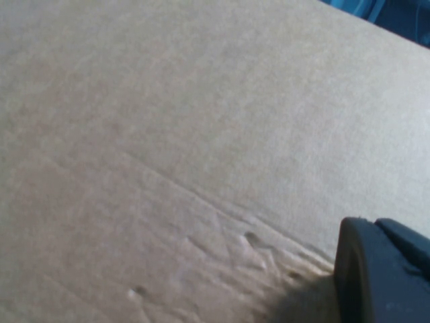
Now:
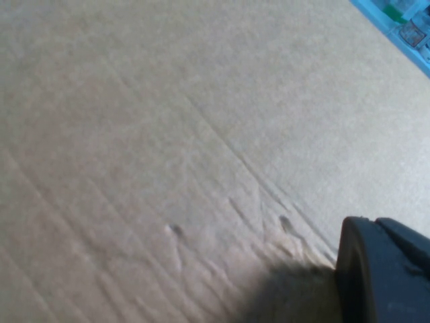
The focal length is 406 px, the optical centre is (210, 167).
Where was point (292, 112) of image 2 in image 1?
[236, 123]
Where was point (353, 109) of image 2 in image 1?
[300, 93]
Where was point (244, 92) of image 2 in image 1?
[182, 123]
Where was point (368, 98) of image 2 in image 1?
[314, 75]
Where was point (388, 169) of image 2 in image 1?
[350, 141]
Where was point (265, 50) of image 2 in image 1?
[195, 71]
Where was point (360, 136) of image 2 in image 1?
[313, 118]
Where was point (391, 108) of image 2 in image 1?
[342, 74]
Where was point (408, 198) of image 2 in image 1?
[379, 163]
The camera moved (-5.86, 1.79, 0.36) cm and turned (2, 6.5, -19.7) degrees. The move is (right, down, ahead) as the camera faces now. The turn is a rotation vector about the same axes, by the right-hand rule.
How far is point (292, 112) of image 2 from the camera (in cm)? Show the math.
In image 1: (236, 123)
Lens distortion: small
Without the rotation = (236, 123) rotated by (-2, -6.5, 19.7) degrees = (202, 141)
Shift in x = 202 - 292 = -90 px
Pixels from centre = 202 - 210 = -8 px
Depth = (focal length * move right - pixels from centre * move ahead) / shift = (406 * (-5.86) - (-8) * 0.36) / (-90) = (-2379.16 - (-2.88)) / (-90) = -2376.28 / (-90) = 26.4 cm
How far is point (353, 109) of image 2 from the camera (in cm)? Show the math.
In image 1: (300, 93)
Lens distortion: small
Without the rotation = (300, 93) rotated by (-2, -6.5, 19.7) degrees = (270, 135)
Shift in x = 270 - 353 = -83 px
Pixels from centre = 270 - 210 = 60 px
Depth = (focal length * move right - pixels from centre * move ahead) / shift = (406 * (-5.86) - 60 * 0.36) / (-83) = (-2379.16 - 21.6) / (-83) = -2400.76 / (-83) = 28.9 cm
